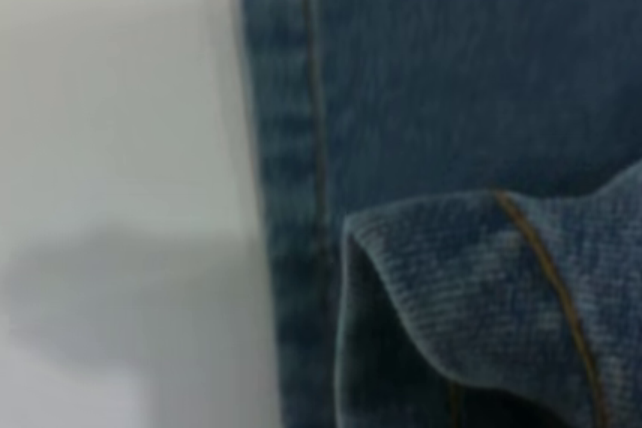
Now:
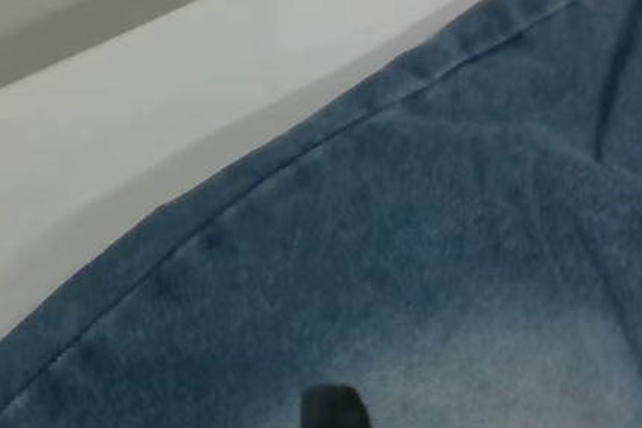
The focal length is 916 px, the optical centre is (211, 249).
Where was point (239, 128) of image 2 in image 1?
out of view
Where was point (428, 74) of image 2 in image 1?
out of view
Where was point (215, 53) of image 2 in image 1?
out of view
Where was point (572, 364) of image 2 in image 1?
out of view
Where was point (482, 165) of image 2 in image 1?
out of view
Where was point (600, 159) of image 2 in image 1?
out of view
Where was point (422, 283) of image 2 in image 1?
out of view
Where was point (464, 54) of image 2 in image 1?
out of view
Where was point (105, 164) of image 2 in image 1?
out of view
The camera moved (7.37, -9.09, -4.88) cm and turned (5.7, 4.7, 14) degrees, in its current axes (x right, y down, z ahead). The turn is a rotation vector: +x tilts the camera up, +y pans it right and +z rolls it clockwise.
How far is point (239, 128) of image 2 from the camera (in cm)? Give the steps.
Match in image 1: out of view, so can't triangulate
Depth: about 32.4 cm
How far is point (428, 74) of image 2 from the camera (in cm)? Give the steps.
Match in image 1: out of view, so can't triangulate
Depth: about 33.1 cm
